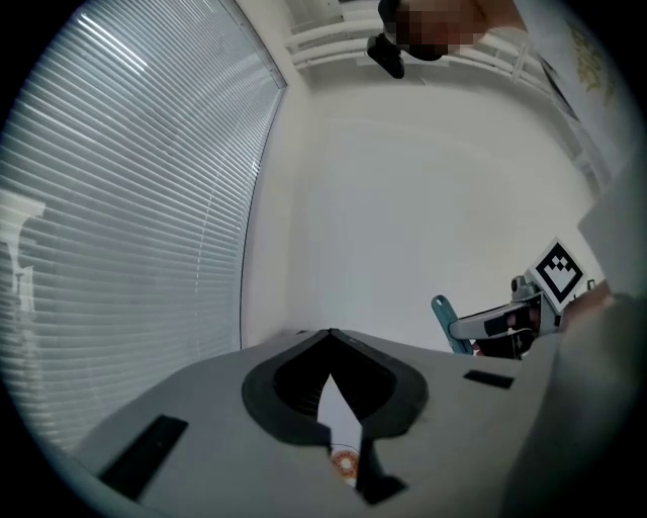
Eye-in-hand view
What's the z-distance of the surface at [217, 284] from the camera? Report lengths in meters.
Depth: 0.427 m.
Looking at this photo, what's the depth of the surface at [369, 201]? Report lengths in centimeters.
Looks like 70.0 cm.
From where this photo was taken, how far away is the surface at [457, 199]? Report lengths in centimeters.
That's 58.0 cm.
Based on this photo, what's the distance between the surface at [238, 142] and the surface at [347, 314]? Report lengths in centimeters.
Roughly 84.8 cm.
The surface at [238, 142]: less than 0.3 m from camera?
no
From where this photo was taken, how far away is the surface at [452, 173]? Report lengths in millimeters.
I'd estimate 598 mm.
